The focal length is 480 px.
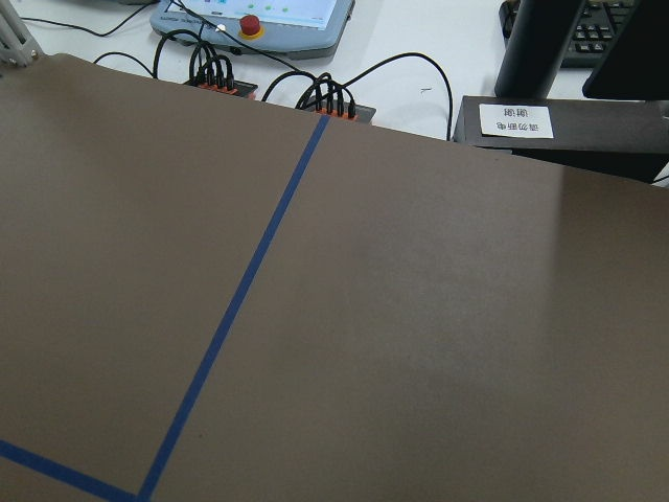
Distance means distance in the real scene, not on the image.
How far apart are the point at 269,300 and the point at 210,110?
24.5cm

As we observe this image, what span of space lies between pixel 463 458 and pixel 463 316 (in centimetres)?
11.3

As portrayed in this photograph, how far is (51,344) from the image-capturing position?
411 mm

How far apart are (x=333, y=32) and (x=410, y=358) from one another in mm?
516

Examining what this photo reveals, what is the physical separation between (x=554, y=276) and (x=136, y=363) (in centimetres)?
36.4

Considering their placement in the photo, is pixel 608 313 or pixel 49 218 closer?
pixel 608 313

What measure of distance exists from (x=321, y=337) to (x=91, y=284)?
0.216m

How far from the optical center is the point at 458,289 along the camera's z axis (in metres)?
0.422

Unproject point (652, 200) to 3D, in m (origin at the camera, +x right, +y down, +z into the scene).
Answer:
(0.300, -0.047, 0.456)

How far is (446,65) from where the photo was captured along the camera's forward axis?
705 millimetres

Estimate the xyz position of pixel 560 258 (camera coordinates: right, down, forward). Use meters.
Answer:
(0.201, 0.008, 0.432)

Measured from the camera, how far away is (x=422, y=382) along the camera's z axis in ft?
1.259

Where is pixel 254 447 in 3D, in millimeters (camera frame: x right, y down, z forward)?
(-61, 149, 363)

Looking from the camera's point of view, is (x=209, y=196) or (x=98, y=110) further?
(x=98, y=110)

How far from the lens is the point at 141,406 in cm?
38.2

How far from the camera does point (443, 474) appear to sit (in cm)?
35.0

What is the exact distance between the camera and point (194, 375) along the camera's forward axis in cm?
39.2

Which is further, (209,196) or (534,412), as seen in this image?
(209,196)

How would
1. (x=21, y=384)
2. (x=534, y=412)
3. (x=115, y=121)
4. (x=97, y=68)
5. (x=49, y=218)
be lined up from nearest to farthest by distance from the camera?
(x=534, y=412) → (x=21, y=384) → (x=49, y=218) → (x=115, y=121) → (x=97, y=68)

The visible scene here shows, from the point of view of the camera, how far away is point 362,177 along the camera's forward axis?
1.596ft

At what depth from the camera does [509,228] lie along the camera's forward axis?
1.475 feet

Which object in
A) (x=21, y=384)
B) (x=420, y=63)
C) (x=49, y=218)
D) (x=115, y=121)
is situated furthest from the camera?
(x=420, y=63)
